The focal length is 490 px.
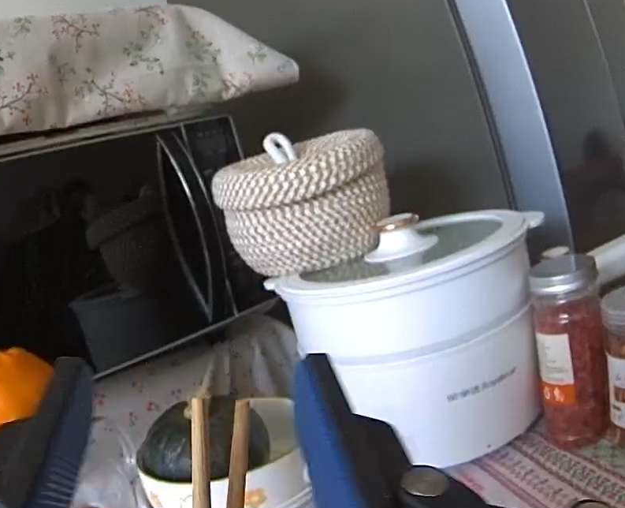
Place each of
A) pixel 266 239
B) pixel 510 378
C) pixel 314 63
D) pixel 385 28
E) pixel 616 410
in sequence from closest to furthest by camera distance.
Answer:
pixel 616 410, pixel 510 378, pixel 266 239, pixel 385 28, pixel 314 63

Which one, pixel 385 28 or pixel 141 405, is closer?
pixel 141 405

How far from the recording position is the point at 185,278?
67.7 cm

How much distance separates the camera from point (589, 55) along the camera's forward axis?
0.877m

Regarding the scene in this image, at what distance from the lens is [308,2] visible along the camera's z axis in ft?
2.687

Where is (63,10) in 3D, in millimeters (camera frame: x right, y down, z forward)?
(-434, -437, 907)

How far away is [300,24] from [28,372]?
654mm

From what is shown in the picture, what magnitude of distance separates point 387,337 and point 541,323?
12.7cm

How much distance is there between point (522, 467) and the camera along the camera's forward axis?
1.432 ft

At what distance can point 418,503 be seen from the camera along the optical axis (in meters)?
0.079

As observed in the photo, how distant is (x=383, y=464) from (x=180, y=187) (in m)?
0.619

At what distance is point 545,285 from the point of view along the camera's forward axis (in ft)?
1.402

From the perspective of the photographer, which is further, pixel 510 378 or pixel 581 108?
pixel 581 108

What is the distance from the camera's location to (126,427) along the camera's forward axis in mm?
602

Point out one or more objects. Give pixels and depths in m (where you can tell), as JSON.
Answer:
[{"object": "white pot", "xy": [414, 336], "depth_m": 0.434}, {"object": "squash", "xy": [217, 462]}, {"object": "microwave", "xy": [51, 265], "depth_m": 0.554}]

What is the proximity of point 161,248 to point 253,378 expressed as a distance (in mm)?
221

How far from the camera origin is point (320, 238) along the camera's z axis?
0.519 metres

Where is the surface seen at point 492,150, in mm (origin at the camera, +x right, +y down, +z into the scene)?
(230, -124, 701)
